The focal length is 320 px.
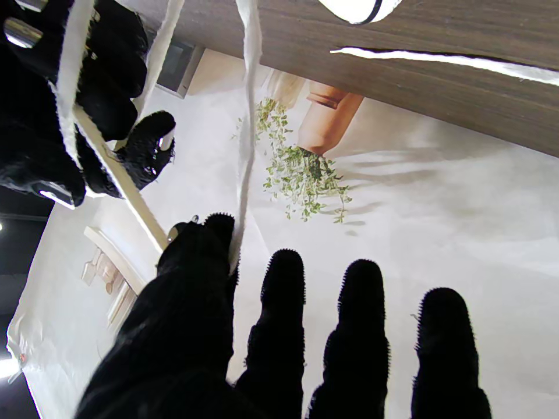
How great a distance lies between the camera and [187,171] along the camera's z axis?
0.67m

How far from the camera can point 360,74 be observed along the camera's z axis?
413 millimetres

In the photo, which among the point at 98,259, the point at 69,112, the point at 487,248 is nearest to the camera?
the point at 69,112

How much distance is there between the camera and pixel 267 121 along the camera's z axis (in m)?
0.58

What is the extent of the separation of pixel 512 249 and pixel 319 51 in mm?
323

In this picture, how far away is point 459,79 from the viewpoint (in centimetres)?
29.9

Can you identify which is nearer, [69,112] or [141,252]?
[69,112]

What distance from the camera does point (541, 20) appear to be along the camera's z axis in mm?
188

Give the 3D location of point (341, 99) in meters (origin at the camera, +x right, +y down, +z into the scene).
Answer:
(0.094, -0.166, 0.499)

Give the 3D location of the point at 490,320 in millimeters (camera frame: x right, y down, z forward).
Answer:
(227, 120, 343)

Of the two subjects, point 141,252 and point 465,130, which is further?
point 141,252

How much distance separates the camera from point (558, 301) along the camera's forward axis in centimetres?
31.6

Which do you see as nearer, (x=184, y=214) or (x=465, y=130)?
(x=465, y=130)

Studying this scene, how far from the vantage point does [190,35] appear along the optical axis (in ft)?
2.22

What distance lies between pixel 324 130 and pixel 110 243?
560mm

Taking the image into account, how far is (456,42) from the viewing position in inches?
9.86

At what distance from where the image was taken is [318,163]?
0.51 metres

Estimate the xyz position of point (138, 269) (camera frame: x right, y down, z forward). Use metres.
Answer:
(-0.307, 0.130, 0.673)

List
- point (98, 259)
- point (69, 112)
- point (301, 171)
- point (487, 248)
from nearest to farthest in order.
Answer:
point (69, 112), point (487, 248), point (301, 171), point (98, 259)

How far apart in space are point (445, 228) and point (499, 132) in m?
0.12

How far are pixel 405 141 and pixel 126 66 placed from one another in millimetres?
370

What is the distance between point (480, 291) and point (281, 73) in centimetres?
45.9

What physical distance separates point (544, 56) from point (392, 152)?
0.755 feet
